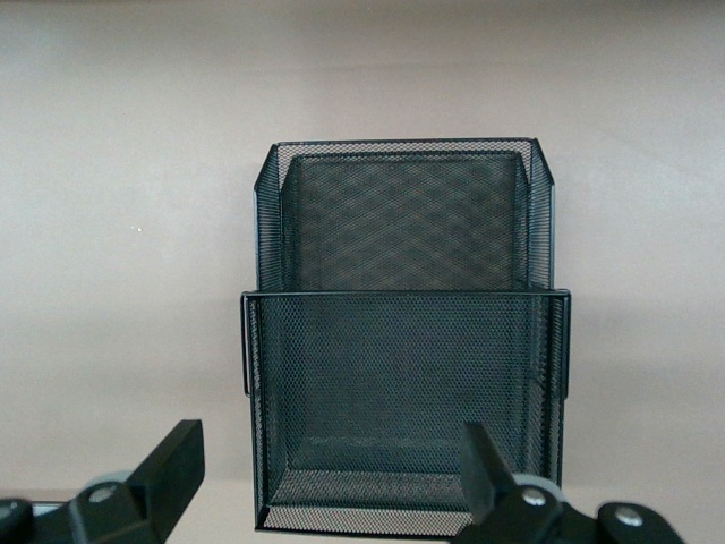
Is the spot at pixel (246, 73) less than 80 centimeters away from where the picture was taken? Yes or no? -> Yes
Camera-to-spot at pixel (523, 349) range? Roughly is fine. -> 45 centimeters
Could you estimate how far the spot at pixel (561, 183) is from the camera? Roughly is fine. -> 47 centimeters
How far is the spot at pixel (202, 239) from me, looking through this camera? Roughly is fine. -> 50 centimeters
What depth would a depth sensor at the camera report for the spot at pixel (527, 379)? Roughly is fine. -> 42 centimeters
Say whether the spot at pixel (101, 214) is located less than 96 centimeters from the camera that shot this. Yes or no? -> Yes
